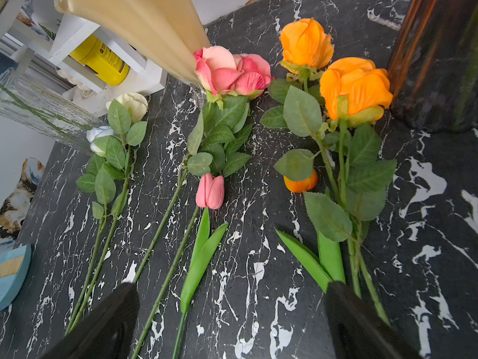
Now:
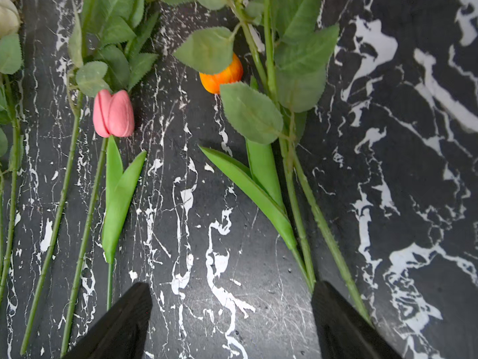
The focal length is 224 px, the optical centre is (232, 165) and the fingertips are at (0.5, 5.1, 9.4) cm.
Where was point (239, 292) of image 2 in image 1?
out of view
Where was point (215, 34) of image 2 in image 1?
[301, 154]
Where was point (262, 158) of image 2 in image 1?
[332, 252]
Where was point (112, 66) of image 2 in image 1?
[214, 156]
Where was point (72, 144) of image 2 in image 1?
[170, 205]
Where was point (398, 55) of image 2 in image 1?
[447, 192]
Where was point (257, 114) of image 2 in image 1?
[331, 218]
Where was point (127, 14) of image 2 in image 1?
[231, 124]
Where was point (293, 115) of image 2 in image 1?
[360, 224]
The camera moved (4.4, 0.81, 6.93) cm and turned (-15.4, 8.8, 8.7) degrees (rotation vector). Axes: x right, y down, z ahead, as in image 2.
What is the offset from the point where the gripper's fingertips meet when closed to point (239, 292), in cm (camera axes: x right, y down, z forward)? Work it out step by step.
In image 1: out of view, so can't triangulate
Depth by eye ≈ 18.8 cm
Right of the camera ≈ 0.6 cm
Down from the camera ≈ 10.0 cm
Offset = (right, down, depth) − fingertips = (0.6, 10.0, 18.8) − (0.5, 5.1, 9.4) = (0.1, 4.9, 9.4) cm
Between the fingers? no
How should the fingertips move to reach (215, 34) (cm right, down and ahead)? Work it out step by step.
In image 1: (301, 154)
Lens distortion: small, but non-square pixels can throw off triangulation
Depth by eye ≈ 17.1 cm
Right of the camera ≈ -1.2 cm
Down from the camera ≈ -9.3 cm
Offset = (right, down, depth) − fingertips = (-1.2, -9.3, 17.1) − (0.5, 5.1, 9.4) = (-1.7, -14.4, 7.7) cm
Between the fingers? no
